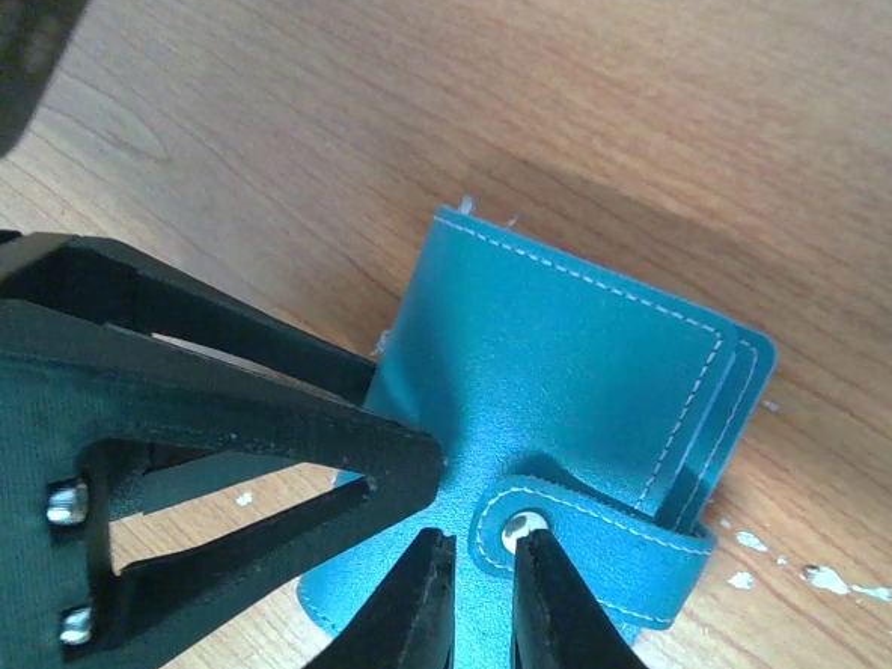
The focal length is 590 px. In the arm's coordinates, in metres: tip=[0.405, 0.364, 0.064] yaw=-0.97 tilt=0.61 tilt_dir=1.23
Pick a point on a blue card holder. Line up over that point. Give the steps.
Blue card holder: pixel (588, 398)
Where the gripper would land: (537, 514)
Error right in the picture: about 0.010 m
Error up in the picture: about 0.023 m
Picture right, in the arm's axes = (cos(yaw), sin(yaw)) = (cos(-0.97), sin(-0.97)) = (0.565, -0.825)
Picture up, in the arm's axes = (-sin(yaw), cos(yaw)) = (0.825, 0.565)
Move = error right * picture right + error up * picture up = 0.010 * (0.565, -0.825) + 0.023 * (0.825, 0.565) = (0.025, 0.005) m
Target = tip + move = (0.405, 0.364) + (0.025, 0.005) = (0.430, 0.369) m
Length of the move = sqrt(0.025^2 + 0.005^2) = 0.025 m
Lined up before the move (within 0.02 m)? 0.025 >= 0.02, so no
